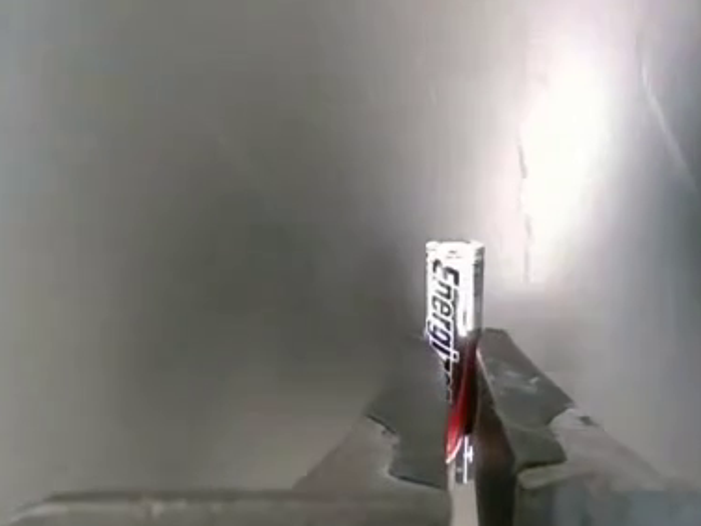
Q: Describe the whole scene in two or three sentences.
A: A gripper with dark jaws reaches in from the bottom of the view, holding a silvery-white Energizer battery with some red on its lower part. Behind it is a plain, smooth grey surface with a bright patch of glare at the upper right.
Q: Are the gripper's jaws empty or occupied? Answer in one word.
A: Occupied
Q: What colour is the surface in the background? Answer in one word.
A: Grey
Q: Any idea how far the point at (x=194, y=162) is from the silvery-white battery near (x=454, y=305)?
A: 78 millimetres
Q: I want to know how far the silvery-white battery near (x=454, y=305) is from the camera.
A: 99 millimetres
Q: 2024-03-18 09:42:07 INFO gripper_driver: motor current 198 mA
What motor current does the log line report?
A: 198 mA
